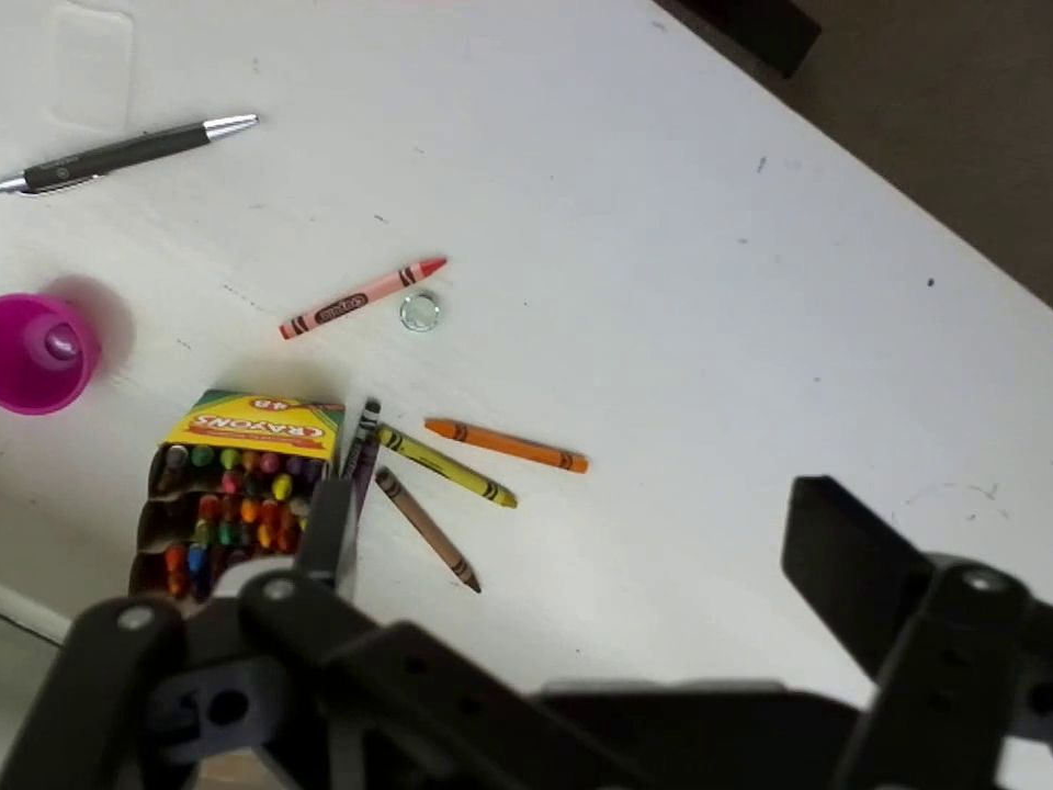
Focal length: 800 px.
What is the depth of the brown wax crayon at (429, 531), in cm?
46.5
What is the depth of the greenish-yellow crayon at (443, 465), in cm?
44.1
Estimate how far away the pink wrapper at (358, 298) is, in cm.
40.9
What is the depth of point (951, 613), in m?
0.10
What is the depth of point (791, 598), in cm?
47.1
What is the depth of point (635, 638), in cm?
47.5
